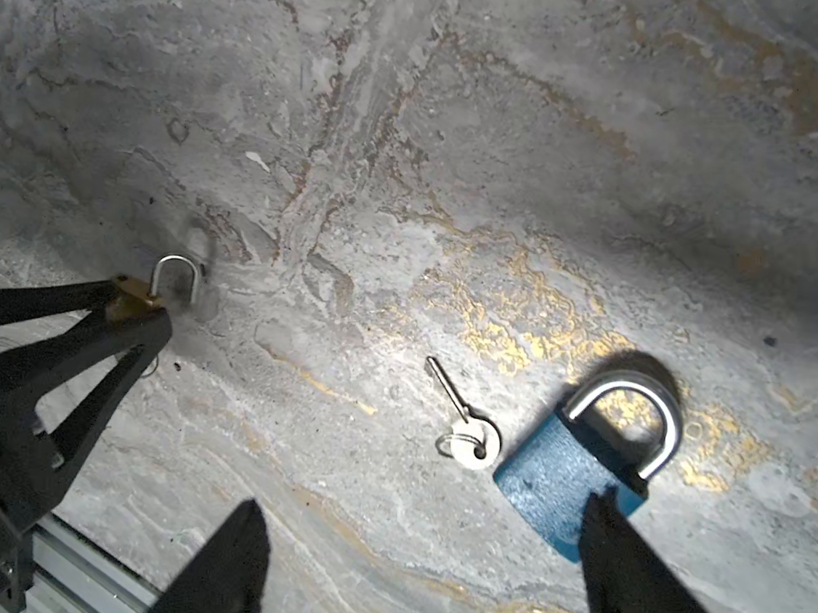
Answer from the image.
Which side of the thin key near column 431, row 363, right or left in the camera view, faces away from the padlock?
left

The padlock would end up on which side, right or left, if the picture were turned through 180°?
left

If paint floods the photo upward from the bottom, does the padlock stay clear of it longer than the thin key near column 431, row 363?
no

